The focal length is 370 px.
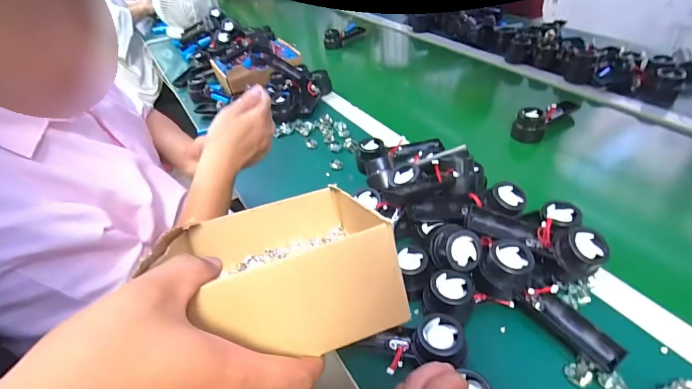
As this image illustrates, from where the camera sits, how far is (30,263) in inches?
13.47

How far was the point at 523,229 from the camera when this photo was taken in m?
0.463

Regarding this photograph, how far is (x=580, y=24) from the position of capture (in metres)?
1.795

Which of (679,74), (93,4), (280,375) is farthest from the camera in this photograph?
(679,74)

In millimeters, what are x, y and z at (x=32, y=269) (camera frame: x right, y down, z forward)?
(-292, 70, 345)

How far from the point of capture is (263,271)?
220 mm

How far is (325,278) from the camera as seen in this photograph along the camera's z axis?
9.33 inches

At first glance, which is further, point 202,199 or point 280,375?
point 202,199

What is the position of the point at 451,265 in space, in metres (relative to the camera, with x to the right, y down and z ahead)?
(0.126, 0.084, 0.439)

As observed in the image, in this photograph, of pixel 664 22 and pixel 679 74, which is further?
pixel 664 22

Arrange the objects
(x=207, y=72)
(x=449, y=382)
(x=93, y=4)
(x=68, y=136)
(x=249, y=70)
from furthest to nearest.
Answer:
(x=207, y=72), (x=249, y=70), (x=68, y=136), (x=93, y=4), (x=449, y=382)

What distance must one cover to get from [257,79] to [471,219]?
0.671 meters

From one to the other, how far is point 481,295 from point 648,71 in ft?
2.153

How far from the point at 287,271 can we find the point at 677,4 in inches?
81.38

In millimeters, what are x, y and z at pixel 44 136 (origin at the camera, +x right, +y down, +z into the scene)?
(-327, -63, 402)

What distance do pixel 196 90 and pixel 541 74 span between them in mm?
856

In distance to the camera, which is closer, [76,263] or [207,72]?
[76,263]

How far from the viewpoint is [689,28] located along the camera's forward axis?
150.4cm

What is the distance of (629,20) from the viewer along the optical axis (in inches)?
64.98

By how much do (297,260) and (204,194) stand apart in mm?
291

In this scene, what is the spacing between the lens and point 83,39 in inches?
15.22

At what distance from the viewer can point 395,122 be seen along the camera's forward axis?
7.275 ft

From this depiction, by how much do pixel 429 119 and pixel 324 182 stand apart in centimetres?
151.7
